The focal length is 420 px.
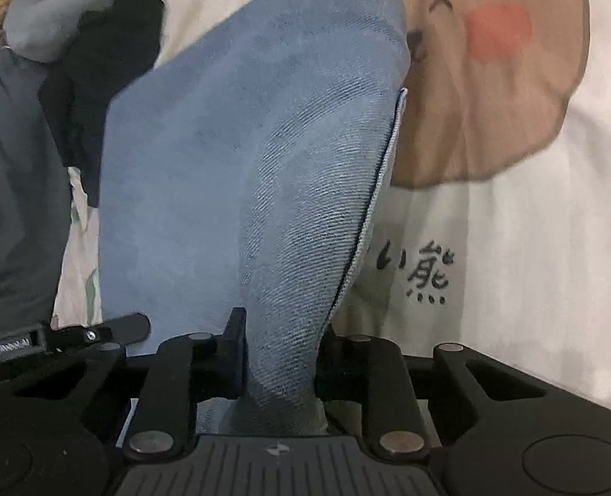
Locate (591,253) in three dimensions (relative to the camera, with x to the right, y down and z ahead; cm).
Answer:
(10.3, 0.4, 12.9)

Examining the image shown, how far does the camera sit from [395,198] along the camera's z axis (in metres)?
0.197

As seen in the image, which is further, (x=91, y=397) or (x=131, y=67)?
(x=131, y=67)

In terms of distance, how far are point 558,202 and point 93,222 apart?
0.516 meters

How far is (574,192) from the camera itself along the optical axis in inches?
5.44

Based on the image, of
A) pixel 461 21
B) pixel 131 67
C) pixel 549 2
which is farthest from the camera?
pixel 131 67

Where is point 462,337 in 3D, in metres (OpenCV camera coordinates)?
(0.062, 0.036, 0.158)

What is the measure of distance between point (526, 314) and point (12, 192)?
2.082ft

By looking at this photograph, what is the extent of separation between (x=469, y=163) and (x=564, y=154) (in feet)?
0.143

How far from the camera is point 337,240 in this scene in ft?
0.377

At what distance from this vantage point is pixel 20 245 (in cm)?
53.8

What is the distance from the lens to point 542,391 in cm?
7.1

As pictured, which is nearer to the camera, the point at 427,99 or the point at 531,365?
the point at 531,365

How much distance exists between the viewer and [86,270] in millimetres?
485

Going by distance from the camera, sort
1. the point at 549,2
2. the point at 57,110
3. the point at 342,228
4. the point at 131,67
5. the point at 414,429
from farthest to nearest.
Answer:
the point at 57,110 > the point at 131,67 > the point at 549,2 > the point at 342,228 > the point at 414,429

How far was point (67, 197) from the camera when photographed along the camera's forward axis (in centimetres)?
56.8

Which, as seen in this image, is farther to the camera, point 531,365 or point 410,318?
point 410,318

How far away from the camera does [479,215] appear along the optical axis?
0.544 feet

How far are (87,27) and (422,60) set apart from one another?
417 millimetres

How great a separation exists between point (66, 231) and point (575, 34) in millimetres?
653

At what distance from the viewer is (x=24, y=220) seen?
0.533 meters

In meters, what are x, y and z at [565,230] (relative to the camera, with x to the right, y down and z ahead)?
(0.097, -0.005, 0.138)

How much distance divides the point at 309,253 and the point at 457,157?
99mm
